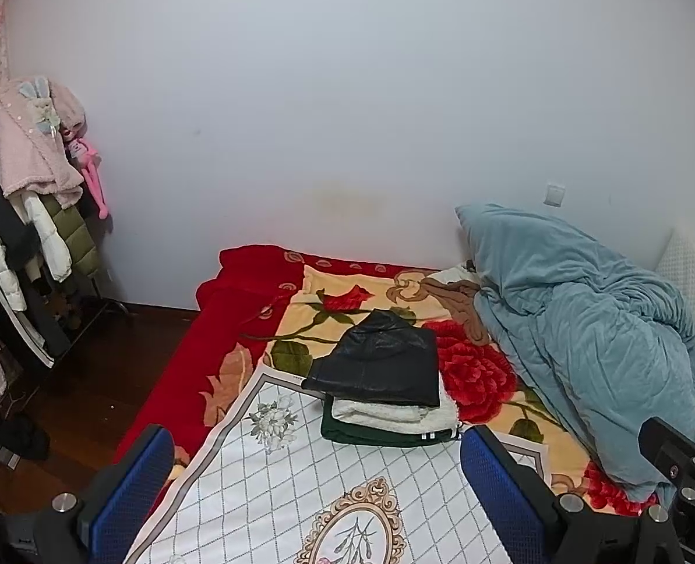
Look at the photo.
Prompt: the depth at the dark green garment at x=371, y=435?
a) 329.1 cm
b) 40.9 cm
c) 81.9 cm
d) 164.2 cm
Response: c

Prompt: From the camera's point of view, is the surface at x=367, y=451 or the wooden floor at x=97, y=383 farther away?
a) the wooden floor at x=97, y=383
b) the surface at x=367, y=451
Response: a

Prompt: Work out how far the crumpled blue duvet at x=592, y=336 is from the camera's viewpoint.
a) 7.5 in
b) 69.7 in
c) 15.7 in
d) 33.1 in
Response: d

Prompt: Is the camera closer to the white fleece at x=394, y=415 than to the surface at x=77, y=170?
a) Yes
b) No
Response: a

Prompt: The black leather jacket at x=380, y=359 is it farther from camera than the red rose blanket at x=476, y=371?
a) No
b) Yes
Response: a

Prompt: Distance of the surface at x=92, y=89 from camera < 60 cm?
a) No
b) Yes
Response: a

